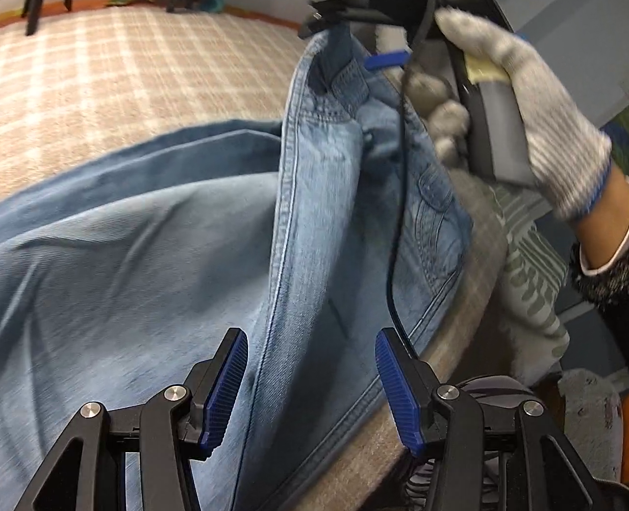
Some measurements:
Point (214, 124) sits 0.20 metres from the camera.
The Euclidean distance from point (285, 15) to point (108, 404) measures 0.59 metres.
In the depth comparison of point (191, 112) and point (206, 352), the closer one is point (206, 352).
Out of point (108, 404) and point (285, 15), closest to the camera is point (108, 404).
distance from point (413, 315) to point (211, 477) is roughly 0.19 metres
